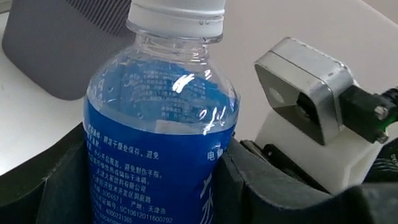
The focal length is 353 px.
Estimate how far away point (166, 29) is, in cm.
10.8
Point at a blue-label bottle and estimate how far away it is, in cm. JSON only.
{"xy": [164, 129], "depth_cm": 10.0}
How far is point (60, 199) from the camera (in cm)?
9.1
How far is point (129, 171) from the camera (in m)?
0.104
